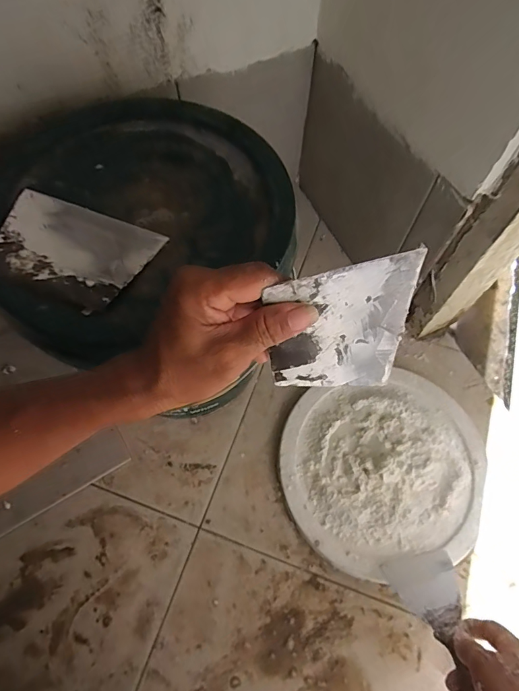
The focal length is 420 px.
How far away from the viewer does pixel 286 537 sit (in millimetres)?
587

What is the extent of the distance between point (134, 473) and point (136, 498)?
0.119 ft

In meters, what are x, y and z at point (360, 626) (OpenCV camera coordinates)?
(0.133, 0.369, 0.548)

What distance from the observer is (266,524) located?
59.5cm

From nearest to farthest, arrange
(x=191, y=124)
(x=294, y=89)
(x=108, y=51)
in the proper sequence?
(x=191, y=124) → (x=108, y=51) → (x=294, y=89)

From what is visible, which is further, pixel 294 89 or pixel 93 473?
pixel 294 89

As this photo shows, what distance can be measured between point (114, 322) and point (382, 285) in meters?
0.230

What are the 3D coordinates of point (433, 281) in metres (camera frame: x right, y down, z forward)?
(0.259, -0.095, 0.621)

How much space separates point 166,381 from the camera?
0.833 ft

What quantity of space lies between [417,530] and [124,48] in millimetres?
750

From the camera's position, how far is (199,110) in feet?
1.498

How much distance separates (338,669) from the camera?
0.527 meters

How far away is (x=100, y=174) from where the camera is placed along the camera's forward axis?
434mm

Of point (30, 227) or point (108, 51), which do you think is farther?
point (108, 51)

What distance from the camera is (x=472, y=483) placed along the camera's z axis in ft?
1.991

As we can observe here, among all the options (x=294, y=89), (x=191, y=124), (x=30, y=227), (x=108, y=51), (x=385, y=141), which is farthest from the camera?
(x=294, y=89)

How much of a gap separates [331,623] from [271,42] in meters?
0.833

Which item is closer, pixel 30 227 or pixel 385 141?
pixel 30 227

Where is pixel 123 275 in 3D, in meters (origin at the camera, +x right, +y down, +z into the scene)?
(-0.122, -0.063, 0.374)

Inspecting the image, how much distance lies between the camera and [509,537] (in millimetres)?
614

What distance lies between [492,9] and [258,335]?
0.557m

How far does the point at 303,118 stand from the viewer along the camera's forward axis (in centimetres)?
75.5

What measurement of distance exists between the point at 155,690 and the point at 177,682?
2.8 centimetres
